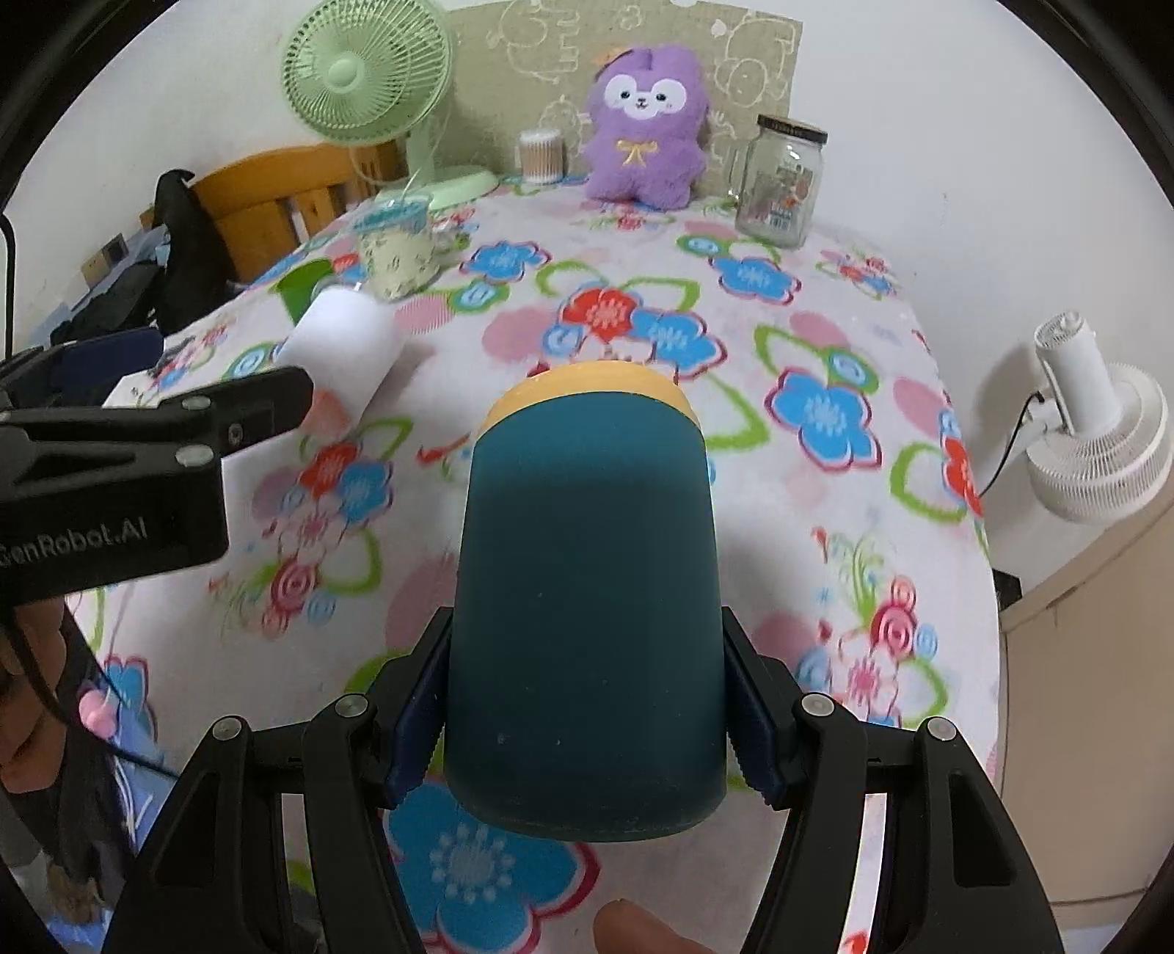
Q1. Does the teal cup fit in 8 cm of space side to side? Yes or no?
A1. Yes

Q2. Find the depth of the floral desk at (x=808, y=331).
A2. About 30.0 cm

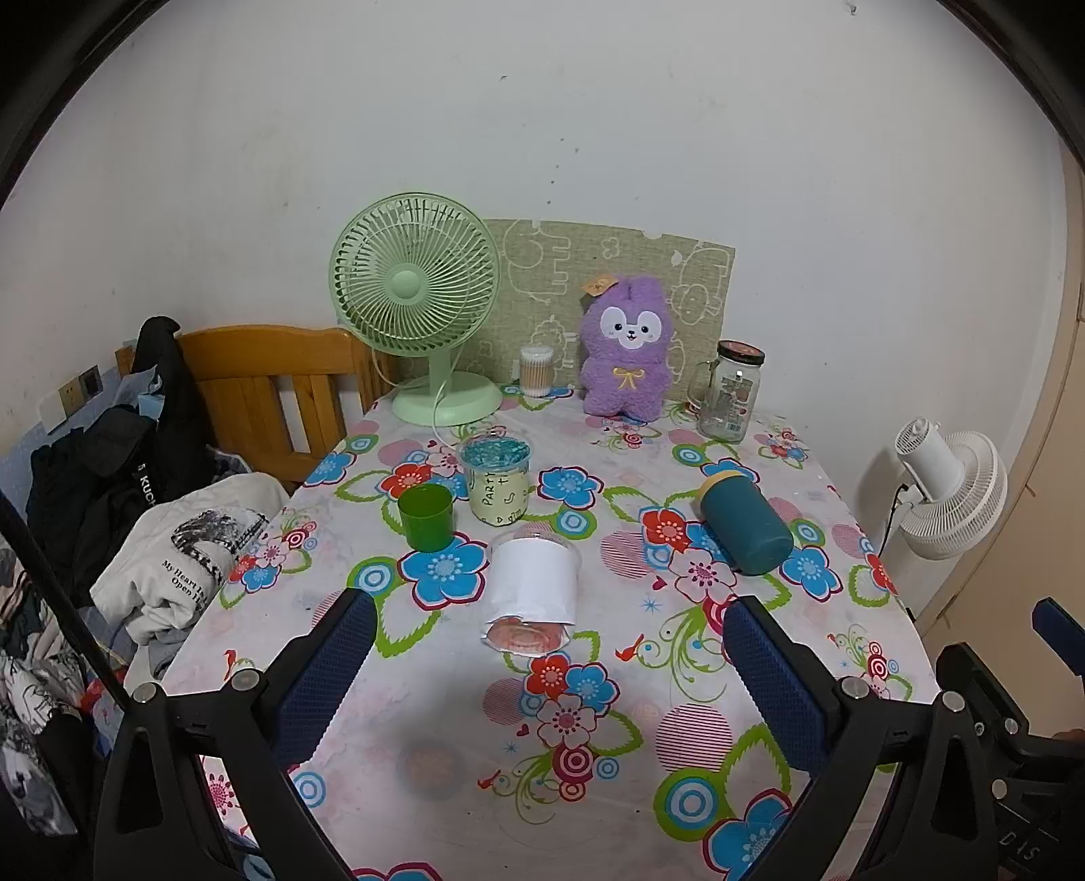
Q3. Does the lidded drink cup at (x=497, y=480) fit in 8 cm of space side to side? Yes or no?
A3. Yes

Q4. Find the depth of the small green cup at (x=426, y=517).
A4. About 39.2 cm

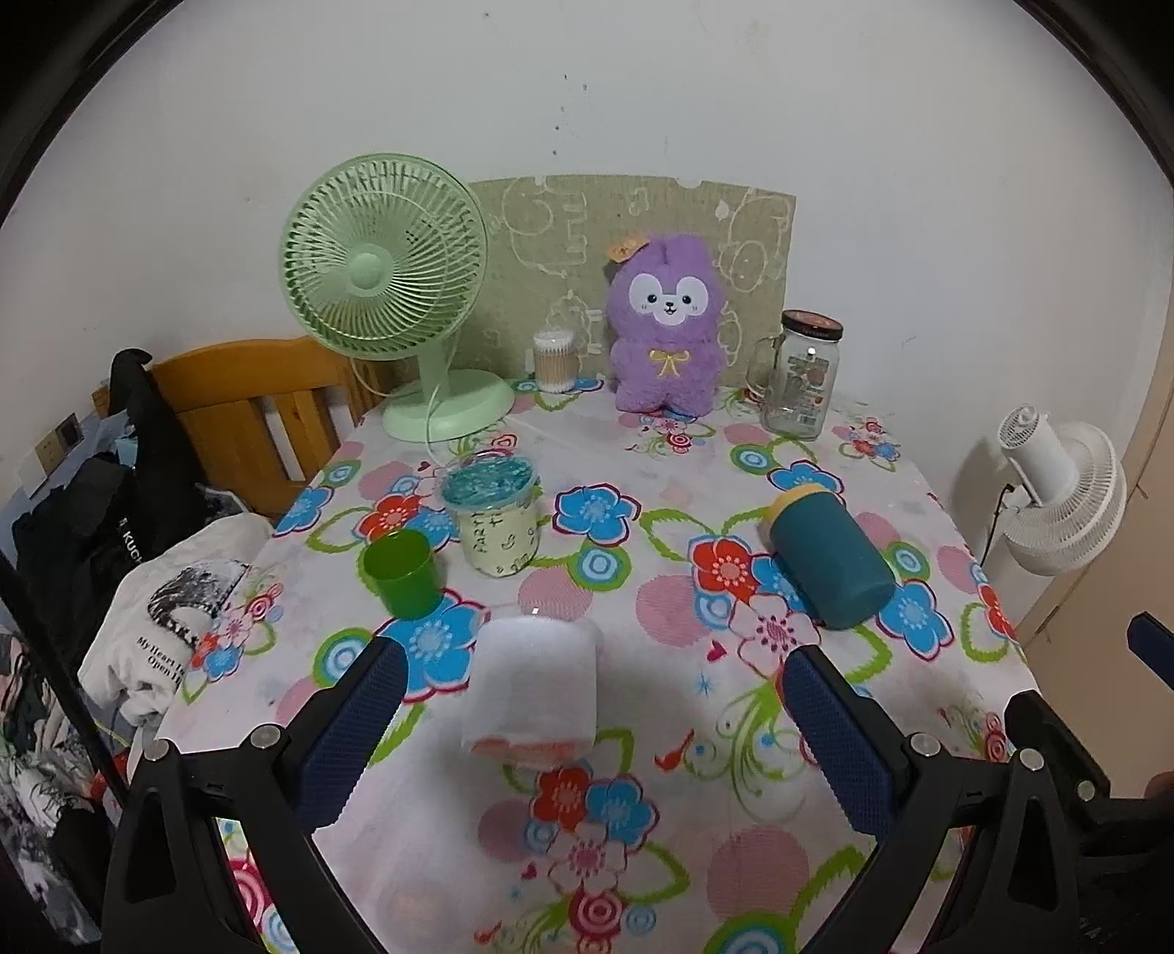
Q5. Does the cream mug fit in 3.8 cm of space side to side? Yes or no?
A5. No

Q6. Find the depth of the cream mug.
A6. About 30.7 cm

